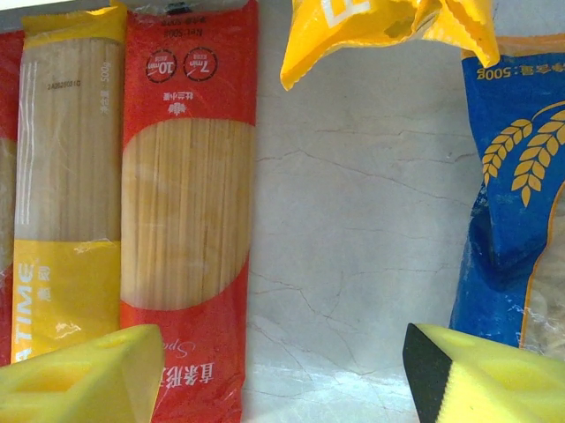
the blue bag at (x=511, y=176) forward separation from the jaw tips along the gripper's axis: 7.7 cm
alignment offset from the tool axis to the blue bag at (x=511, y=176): right: 10.2 cm, up: 1.9 cm
